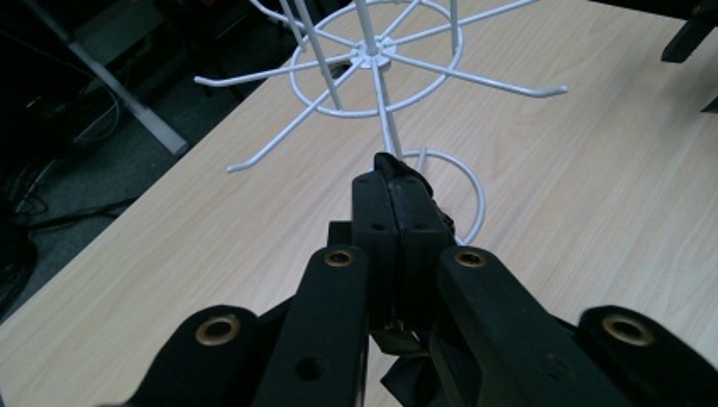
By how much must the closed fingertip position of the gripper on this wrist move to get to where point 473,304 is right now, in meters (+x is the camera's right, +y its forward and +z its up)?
(0.010, -0.048, -0.015)

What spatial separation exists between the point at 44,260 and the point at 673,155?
1795 millimetres

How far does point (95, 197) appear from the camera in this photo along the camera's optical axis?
145.6 cm

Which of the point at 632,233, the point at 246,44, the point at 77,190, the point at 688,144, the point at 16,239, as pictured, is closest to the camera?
the point at 632,233

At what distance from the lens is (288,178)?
1.471 feet

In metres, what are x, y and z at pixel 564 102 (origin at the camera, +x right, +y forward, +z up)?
(0.233, 0.414, 0.115)

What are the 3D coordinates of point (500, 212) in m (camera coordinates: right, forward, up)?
(0.141, 0.366, -0.009)

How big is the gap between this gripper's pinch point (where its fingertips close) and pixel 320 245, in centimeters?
29.0

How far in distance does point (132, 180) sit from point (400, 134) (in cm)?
139.1

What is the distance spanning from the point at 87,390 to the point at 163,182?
0.826ft

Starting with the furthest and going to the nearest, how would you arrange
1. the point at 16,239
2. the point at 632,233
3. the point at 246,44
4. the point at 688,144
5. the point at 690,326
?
the point at 246,44 → the point at 16,239 → the point at 688,144 → the point at 632,233 → the point at 690,326

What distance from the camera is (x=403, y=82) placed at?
1.589 feet

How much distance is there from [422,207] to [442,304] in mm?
27

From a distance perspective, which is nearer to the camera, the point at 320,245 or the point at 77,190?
the point at 320,245

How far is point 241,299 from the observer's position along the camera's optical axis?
0.384m

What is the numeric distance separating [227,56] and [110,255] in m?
1.485

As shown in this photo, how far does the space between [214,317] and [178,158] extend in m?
1.570

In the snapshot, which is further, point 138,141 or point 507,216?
point 138,141

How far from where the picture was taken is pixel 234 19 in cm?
168.3

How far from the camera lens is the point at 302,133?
48.0cm

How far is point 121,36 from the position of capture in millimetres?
1496

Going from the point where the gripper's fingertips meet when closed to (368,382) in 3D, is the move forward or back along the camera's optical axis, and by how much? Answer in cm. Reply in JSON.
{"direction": "forward", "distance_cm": 20.5}

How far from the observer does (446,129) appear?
0.431 metres

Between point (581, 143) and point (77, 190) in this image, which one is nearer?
point (581, 143)

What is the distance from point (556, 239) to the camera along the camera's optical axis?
1.118 feet

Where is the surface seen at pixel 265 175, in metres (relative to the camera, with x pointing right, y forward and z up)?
(-0.118, 0.459, 0.035)

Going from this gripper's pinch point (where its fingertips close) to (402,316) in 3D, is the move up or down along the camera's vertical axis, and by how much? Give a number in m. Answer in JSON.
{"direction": "down", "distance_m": 0.026}
